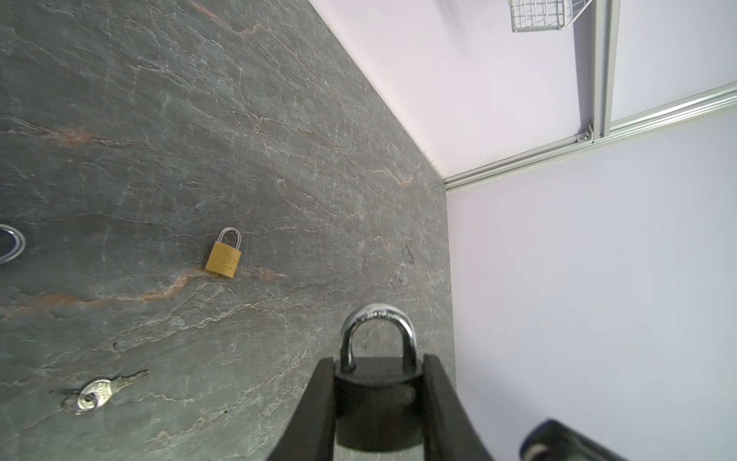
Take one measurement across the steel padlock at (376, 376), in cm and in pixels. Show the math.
True size: about 2.7 cm
Edges: (335, 377), (421, 376)
Size in pixels = sqrt((421 - 335)^2 + (377 - 376)^2) = 86 px
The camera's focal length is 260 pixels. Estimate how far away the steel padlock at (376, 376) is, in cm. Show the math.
Distance from the camera = focal length * true size / size in pixels = 260 * 2.7 / 86 = 8.2 cm
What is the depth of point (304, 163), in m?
0.34
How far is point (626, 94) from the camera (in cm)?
54.9
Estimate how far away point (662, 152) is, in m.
0.57
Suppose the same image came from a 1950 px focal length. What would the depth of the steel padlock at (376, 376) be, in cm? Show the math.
Distance from the camera = focal length * true size / size in pixels = 1950 * 2.7 / 86 = 61.2 cm
